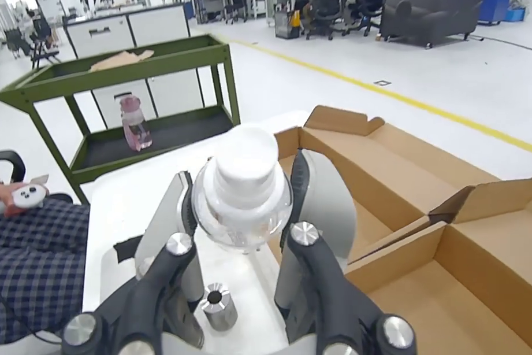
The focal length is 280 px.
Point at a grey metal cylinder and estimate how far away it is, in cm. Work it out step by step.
Location: (218, 304)
Opposite edges: (208, 284), (227, 330)
Apparent size = √((227 − 208)² + (330 − 284)²) = 50 px
Physical size ≈ 6.1 cm
Depth = focal length × physical size / apparent size = 280 × 6.1 / 50 = 34.2 cm
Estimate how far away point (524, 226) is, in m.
0.35
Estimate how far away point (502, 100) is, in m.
1.87
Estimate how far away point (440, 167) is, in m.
0.53
